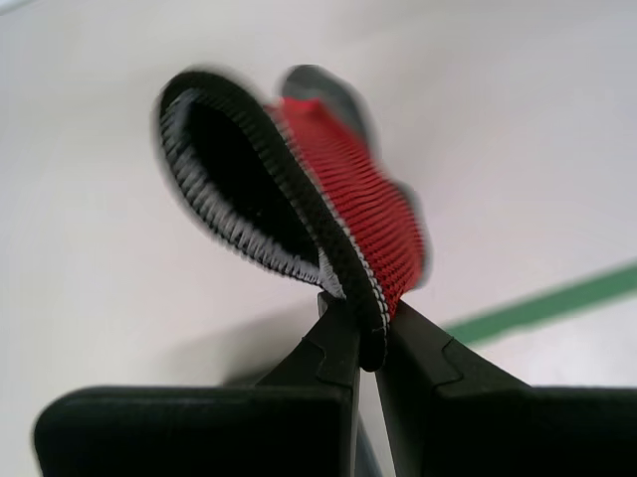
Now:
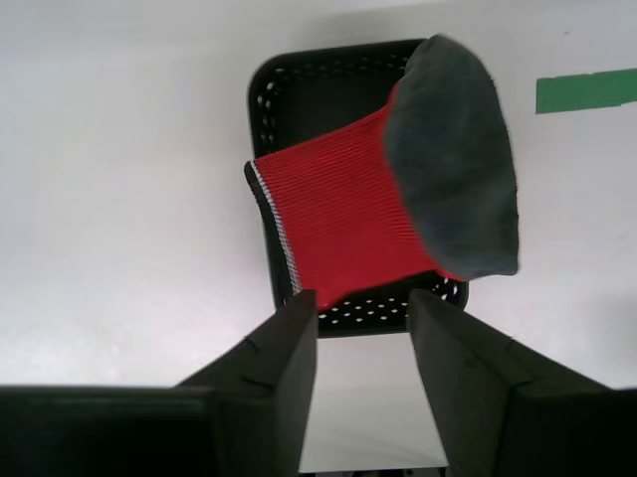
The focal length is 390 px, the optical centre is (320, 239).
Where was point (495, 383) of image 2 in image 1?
on the gripper
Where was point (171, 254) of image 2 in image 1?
out of view
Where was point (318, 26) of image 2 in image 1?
[233, 331]
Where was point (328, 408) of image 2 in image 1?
out of view
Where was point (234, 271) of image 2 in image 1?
out of view
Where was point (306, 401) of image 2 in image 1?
on the gripper
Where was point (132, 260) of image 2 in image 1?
out of view
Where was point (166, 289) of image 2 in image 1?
out of view
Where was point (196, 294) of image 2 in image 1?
out of view
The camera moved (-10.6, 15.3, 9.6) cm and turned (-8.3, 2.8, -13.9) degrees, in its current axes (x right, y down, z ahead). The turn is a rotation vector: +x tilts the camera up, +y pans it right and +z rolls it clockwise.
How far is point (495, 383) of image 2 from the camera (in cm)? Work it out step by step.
Match in image 1: it moves with the camera, so can't triangulate
Depth ≈ 6.1 cm
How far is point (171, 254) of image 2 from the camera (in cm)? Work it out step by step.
Match in image 1: out of view, so can't triangulate
Depth ≈ 28.8 cm
